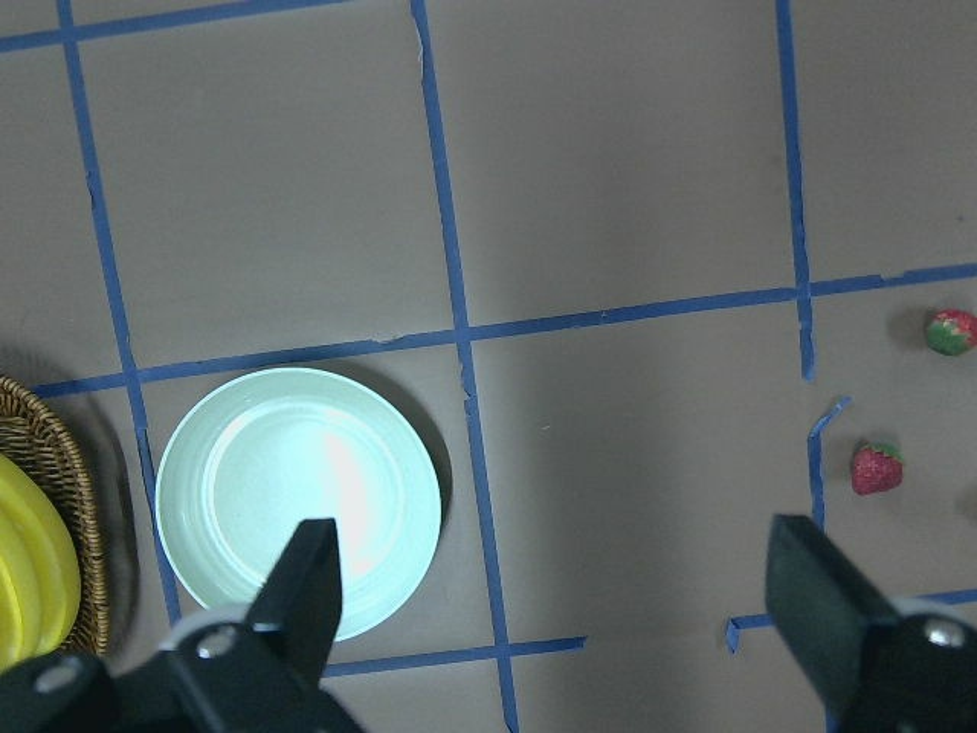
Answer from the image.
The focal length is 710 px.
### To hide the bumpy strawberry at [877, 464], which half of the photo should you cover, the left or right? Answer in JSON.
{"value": "right"}

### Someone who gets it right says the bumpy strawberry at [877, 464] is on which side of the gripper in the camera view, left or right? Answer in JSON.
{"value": "right"}

